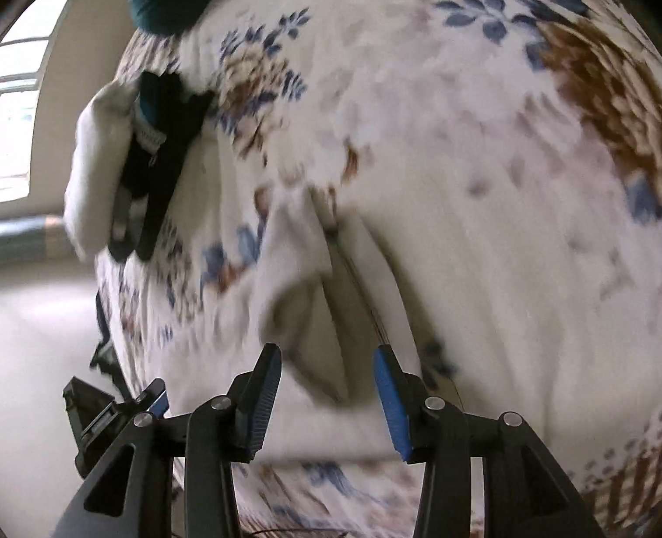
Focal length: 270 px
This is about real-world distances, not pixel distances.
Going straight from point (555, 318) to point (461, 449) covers thirteen centimetres.
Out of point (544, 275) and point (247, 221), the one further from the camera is point (247, 221).
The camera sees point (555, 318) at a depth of twelve centimetres.
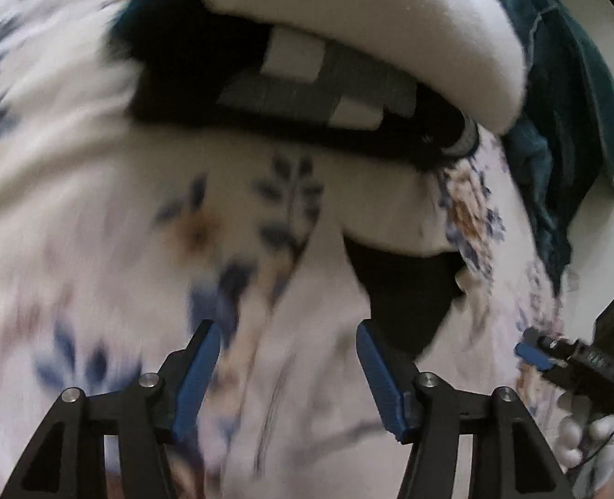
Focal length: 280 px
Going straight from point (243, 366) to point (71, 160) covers seventeen centimetres.
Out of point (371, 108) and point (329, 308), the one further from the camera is point (329, 308).
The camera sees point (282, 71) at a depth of thirteen centimetres.
